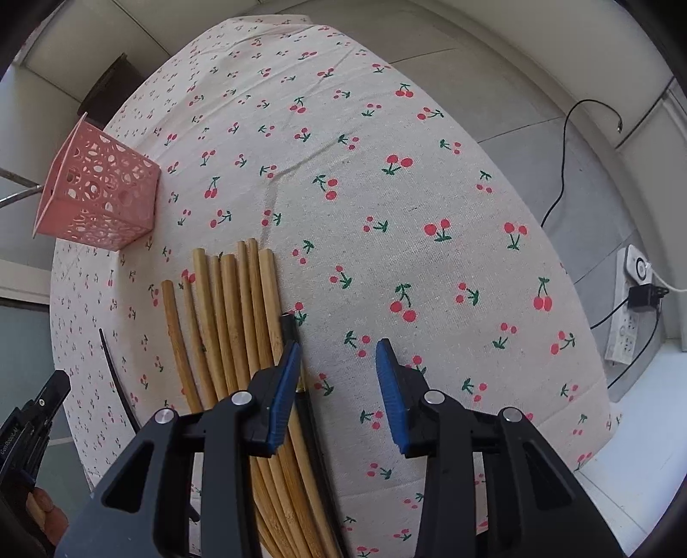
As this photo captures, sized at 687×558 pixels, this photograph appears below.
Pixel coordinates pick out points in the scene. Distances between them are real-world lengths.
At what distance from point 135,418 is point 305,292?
0.672ft

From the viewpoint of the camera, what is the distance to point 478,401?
109 mm

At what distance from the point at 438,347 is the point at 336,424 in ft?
0.21

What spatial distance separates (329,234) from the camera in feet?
0.46

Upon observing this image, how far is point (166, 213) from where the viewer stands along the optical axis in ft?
0.58

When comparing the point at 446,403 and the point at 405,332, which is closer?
the point at 446,403

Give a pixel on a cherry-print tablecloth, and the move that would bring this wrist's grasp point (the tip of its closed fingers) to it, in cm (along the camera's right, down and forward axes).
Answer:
(430, 193), offset (4.7, -8.4, 0.0)

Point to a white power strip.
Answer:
(629, 309)

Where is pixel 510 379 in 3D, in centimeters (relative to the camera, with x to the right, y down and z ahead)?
(8.6, 4.8, 10.7)

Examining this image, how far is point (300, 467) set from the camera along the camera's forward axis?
4.77 inches

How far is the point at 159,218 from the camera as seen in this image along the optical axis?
17.8cm

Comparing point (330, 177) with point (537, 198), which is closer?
point (330, 177)

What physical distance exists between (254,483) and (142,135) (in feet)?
1.15

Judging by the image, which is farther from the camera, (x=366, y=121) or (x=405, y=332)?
(x=366, y=121)

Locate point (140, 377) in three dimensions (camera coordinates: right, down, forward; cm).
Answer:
(-16.5, 7.7, 16.4)

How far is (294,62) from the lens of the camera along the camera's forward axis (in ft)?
0.56

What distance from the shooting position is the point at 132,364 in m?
0.17

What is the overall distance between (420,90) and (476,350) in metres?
0.17

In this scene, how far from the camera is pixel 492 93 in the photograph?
0.39 m
